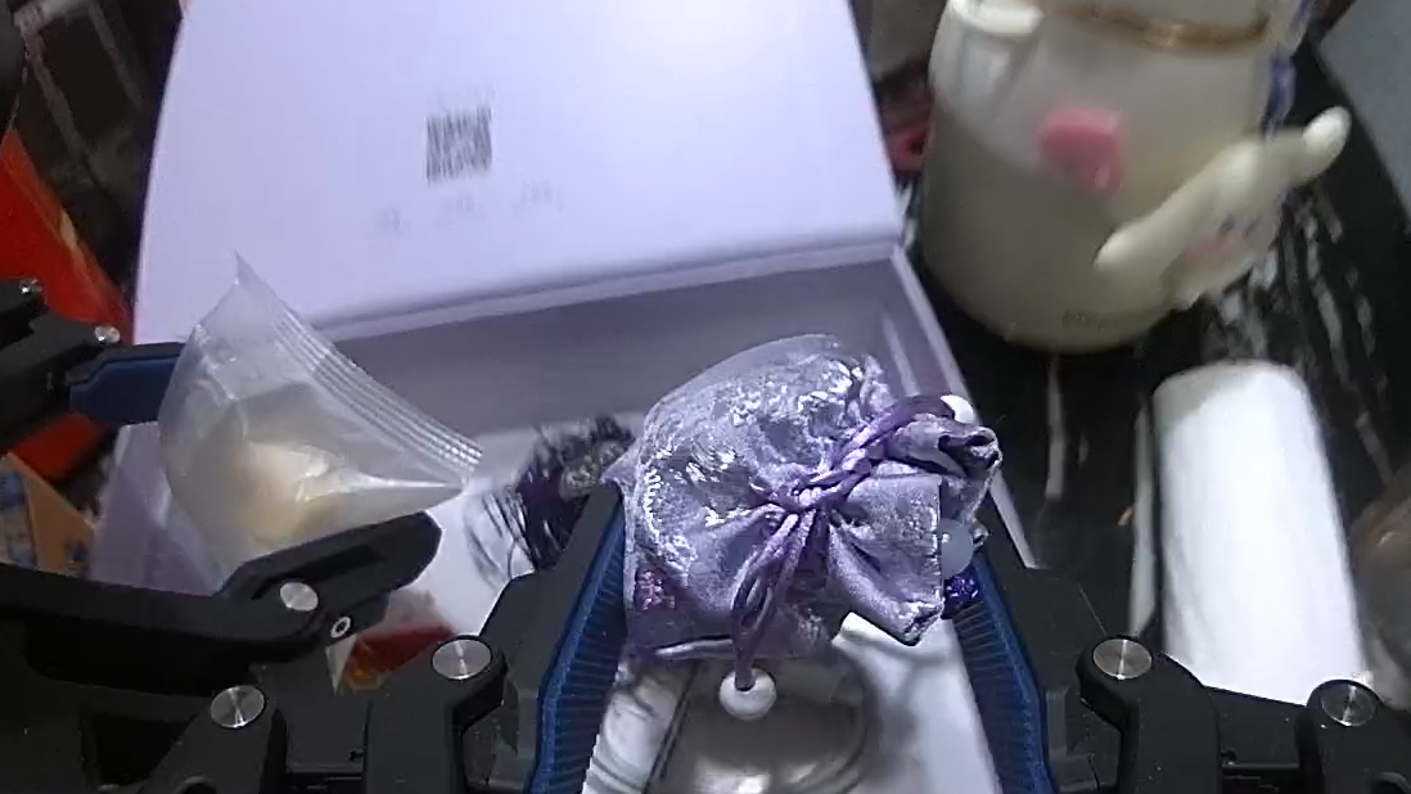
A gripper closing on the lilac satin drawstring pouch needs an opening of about 4.9 cm.
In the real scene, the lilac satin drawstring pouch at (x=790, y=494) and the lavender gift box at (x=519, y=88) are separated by 14.9 cm, point to point.
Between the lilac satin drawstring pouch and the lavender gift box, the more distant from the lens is the lavender gift box.
